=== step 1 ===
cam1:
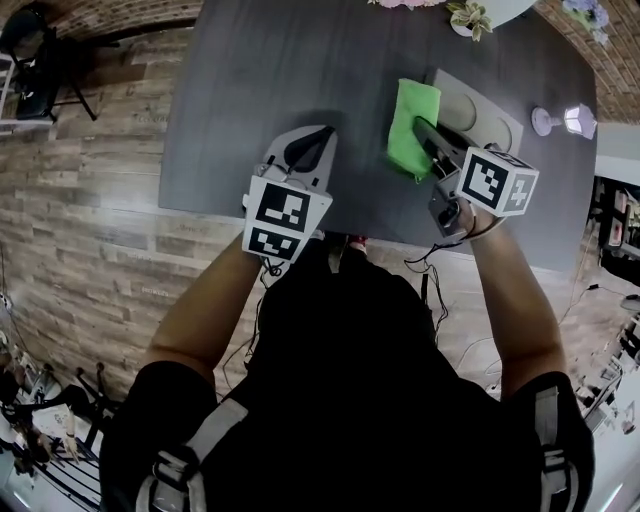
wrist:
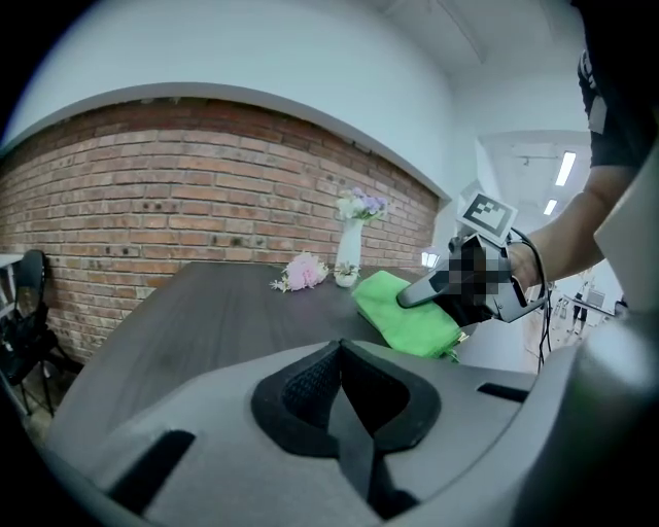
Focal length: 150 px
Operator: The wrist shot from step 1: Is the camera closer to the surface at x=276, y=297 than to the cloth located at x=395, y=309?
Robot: No.
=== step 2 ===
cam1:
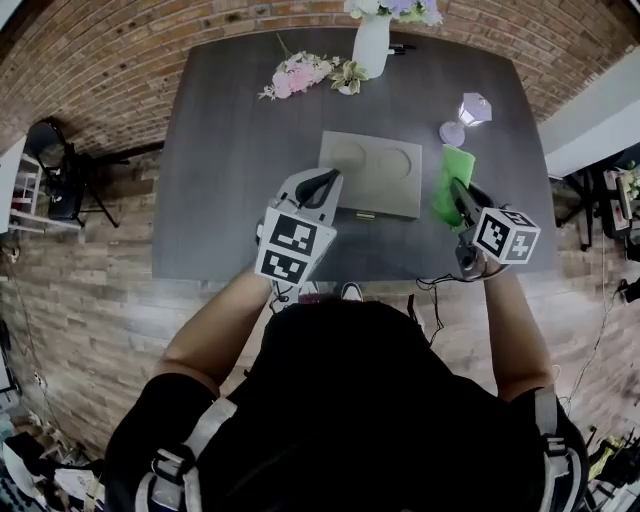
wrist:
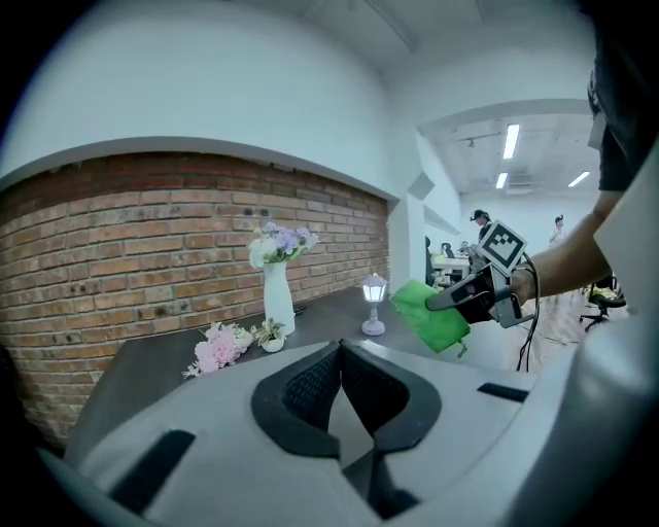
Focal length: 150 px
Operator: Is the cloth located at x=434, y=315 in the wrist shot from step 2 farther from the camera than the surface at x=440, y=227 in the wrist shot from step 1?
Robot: No.
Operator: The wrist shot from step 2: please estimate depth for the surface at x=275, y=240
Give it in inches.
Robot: 16.7
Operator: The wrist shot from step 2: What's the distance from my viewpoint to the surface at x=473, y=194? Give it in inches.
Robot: 148.6
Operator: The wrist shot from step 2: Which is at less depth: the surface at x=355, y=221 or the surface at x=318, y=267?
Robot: surface at x=318, y=267
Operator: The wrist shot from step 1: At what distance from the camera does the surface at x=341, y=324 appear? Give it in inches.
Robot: 11.5
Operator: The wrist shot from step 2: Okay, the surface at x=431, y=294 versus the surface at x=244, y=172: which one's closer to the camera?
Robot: surface at x=431, y=294
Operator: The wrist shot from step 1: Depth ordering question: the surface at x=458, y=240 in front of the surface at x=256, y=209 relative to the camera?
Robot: Yes.
